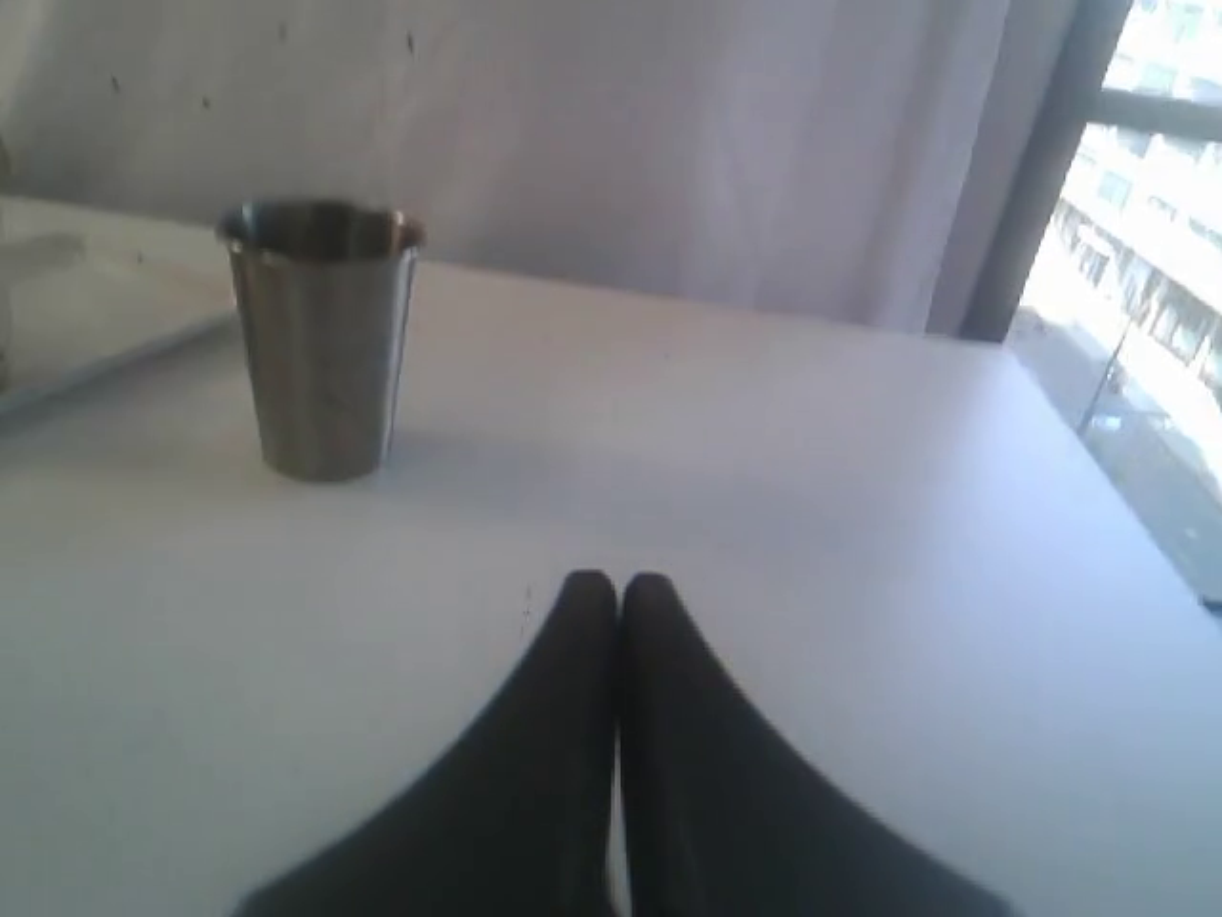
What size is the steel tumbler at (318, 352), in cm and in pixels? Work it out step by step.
Actual size: about 13.7 cm
Edge pixels: (315, 482), (322, 201)
Size in the image = sqrt((322 - 315)^2 + (482 - 201)^2) = 281 px
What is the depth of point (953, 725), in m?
0.367
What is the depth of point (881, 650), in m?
0.403
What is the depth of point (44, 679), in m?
0.343
